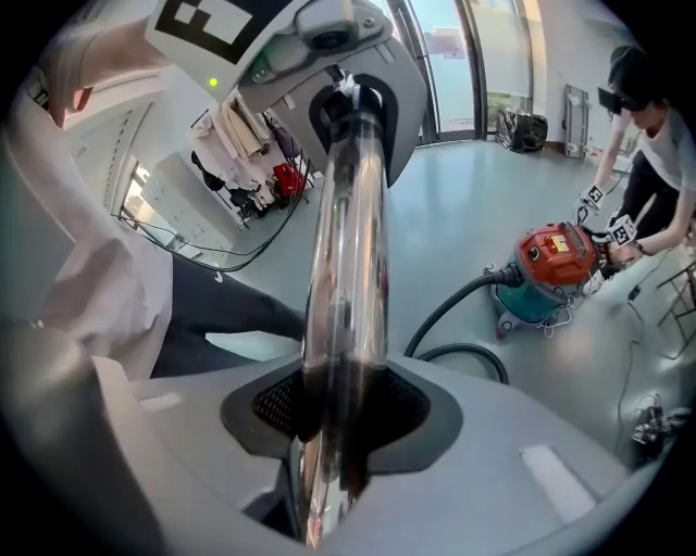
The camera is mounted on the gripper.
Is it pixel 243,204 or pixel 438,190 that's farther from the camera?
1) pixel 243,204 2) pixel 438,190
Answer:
1)
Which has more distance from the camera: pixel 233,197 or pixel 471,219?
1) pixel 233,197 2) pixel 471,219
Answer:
1)
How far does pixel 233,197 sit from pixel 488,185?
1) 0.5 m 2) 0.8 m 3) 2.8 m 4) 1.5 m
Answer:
3)
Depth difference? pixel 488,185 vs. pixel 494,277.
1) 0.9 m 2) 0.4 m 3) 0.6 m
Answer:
3)
